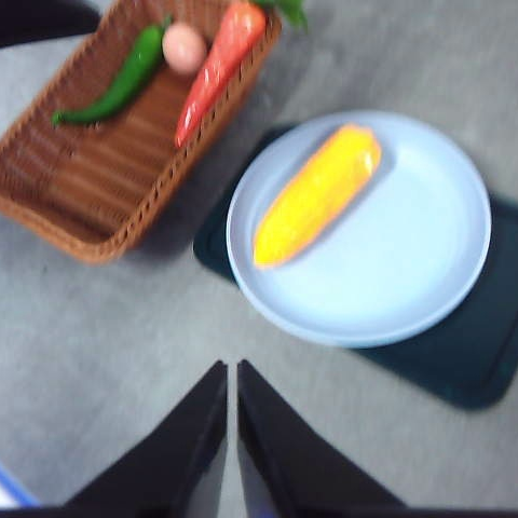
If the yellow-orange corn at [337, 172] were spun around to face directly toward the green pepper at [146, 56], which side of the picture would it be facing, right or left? Left.
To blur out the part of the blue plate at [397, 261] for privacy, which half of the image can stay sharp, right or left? Left.
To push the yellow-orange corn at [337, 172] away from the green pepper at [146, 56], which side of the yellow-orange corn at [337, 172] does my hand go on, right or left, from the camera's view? Left.
